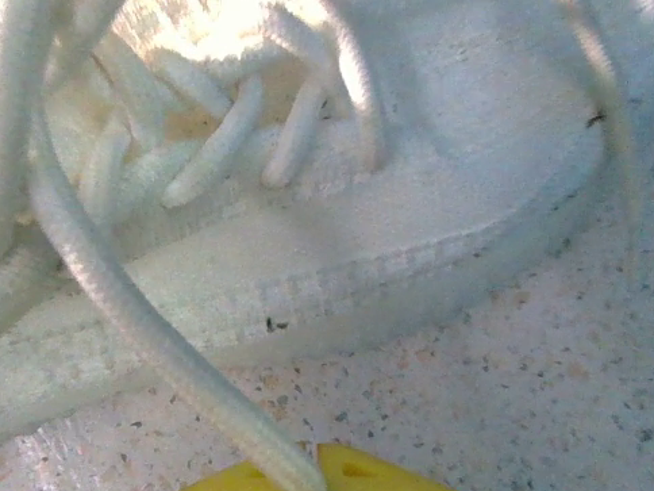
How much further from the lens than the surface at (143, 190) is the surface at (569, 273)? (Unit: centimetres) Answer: 6.3
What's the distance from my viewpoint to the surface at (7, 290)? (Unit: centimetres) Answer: 6.5
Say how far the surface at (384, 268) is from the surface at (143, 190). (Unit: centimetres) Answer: 5.1
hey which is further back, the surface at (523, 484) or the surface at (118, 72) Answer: surface at (523, 484)
